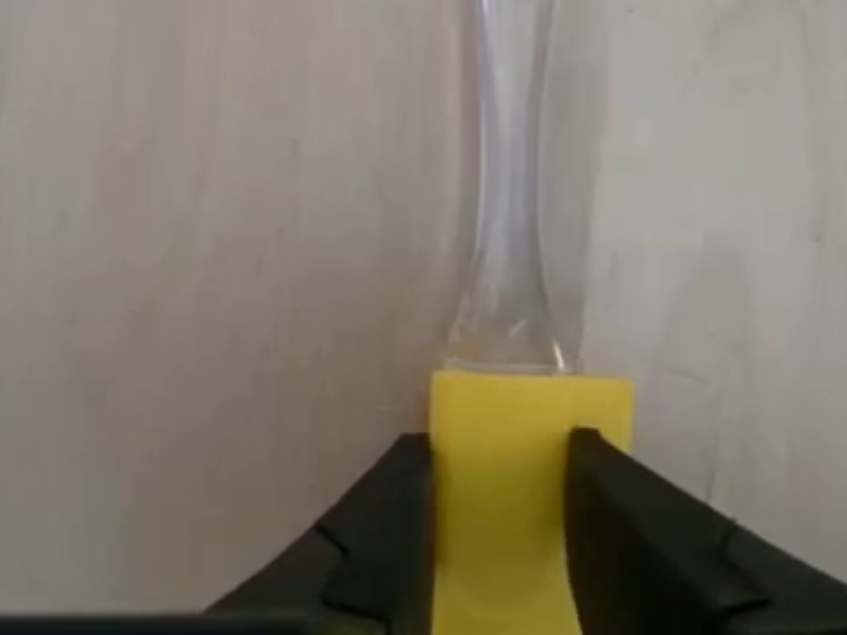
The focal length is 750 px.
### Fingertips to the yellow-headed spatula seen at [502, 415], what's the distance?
21mm.

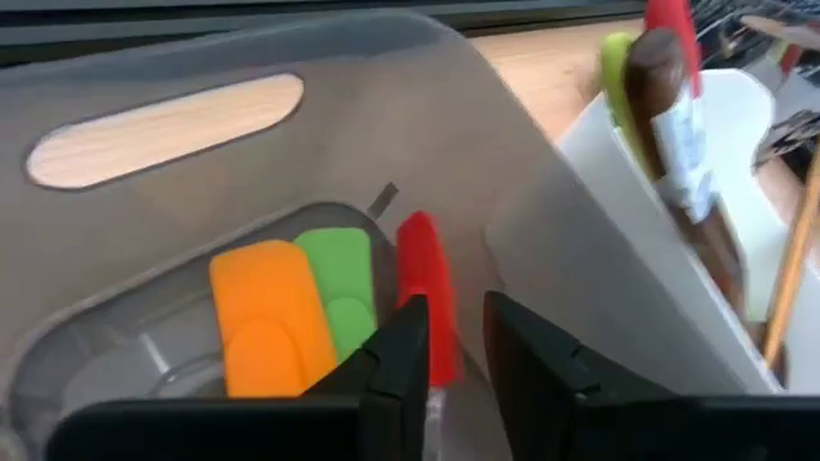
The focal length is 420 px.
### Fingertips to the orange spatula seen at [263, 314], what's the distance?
55mm.

